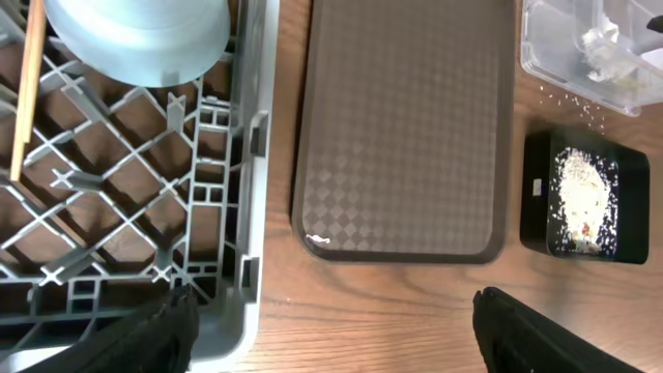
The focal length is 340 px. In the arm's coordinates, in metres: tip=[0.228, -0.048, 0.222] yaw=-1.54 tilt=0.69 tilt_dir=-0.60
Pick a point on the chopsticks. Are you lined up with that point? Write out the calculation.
Chopsticks: at (26, 93)
Going straight down, the gripper lands at: (230, 248)
Gap right in the image: about -0.134 m
Gap up in the image: about 0.105 m
Image right, in the arm's axes = (cos(yaw), sin(yaw)) = (cos(-1.54), sin(-1.54)) = (0.031, -1.000)
Image up, in the arm's axes = (-sin(yaw), cos(yaw)) = (1.000, 0.031)
Move = gap right * image right + gap up * image up = -0.134 * (0.031, -1.000) + 0.105 * (1.000, 0.031) = (0.101, 0.137) m
Target = tip + move = (0.228, -0.048) + (0.101, 0.137) = (0.329, 0.089) m
Length of the move = sqrt(0.101^2 + 0.137^2) = 0.170 m
Lined up (within 0.02 m)? 0.170 >= 0.02, so no
